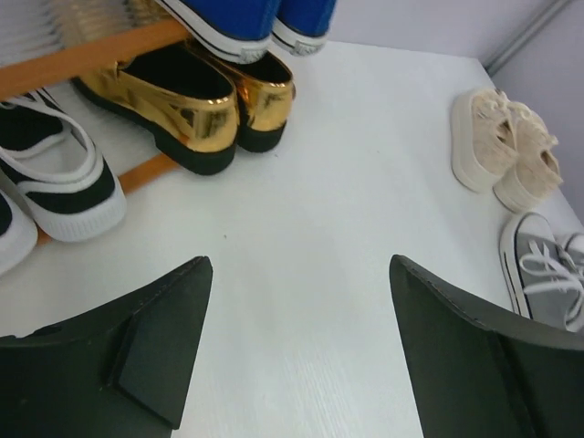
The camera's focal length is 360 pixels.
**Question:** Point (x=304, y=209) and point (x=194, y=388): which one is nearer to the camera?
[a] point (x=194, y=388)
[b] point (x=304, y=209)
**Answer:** [a]

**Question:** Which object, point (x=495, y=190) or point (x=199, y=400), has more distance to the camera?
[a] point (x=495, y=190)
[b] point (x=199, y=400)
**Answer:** [a]

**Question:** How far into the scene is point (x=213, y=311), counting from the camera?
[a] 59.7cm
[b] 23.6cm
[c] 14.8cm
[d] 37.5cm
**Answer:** [d]

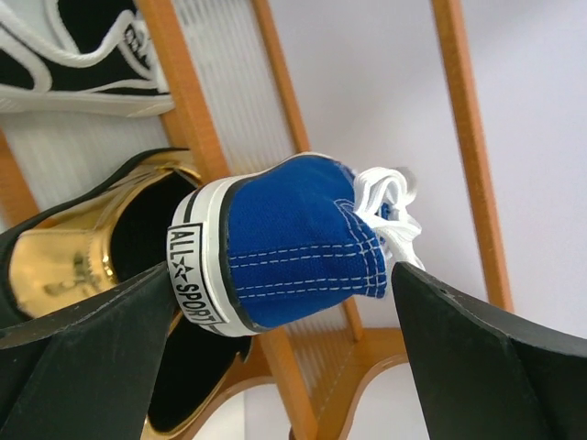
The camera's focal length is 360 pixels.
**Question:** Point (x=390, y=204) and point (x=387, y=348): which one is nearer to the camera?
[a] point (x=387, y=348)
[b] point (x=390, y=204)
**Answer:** [b]

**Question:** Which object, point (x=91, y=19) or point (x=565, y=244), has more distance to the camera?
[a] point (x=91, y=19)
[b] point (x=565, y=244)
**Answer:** [b]

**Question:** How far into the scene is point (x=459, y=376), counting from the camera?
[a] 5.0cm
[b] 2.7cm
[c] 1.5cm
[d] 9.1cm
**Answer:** [d]

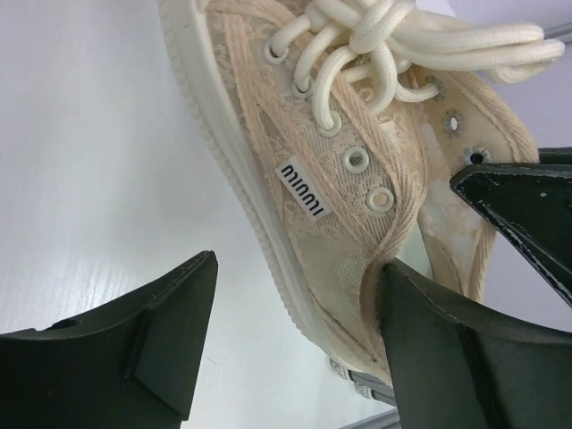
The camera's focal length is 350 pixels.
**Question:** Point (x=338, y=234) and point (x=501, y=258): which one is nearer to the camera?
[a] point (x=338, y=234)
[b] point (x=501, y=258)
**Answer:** [a]

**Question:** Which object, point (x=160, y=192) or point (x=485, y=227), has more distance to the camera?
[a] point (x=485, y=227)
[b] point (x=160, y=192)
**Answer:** [b]

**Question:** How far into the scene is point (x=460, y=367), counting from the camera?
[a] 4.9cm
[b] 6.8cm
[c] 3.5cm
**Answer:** [b]

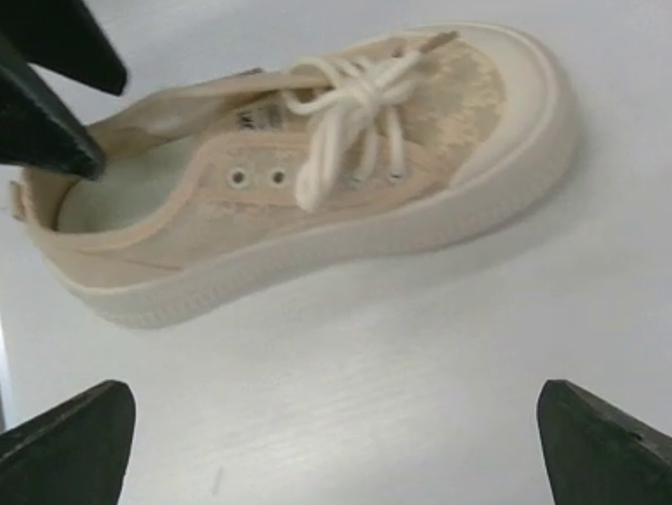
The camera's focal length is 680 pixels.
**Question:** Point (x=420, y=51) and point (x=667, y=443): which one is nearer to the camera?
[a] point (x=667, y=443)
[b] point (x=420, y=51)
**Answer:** [a]

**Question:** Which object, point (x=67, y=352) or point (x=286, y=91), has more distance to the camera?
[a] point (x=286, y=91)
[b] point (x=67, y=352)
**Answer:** [b]

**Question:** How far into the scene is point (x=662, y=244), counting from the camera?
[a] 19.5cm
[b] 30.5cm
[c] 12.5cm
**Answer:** [b]

